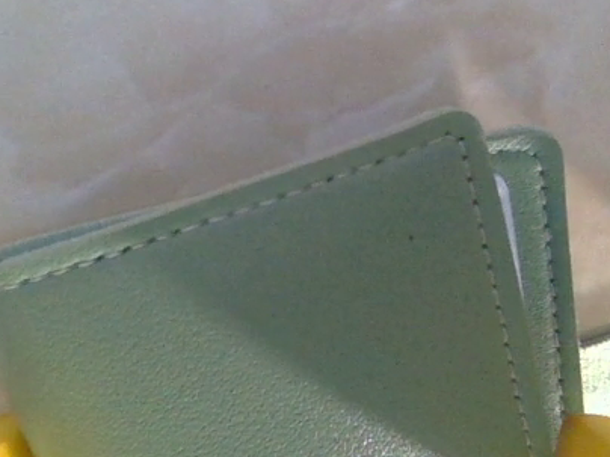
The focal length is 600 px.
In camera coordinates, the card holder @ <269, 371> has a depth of 7.3 cm.
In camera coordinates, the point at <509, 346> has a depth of 7.8 cm.
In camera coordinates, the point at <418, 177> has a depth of 7.0 cm.
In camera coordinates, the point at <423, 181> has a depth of 7.0 cm.
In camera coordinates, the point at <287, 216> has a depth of 6.9 cm.
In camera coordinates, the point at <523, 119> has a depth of 9.1 cm.
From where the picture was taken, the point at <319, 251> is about 7.0 cm away.
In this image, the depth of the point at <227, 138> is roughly 8.5 cm.
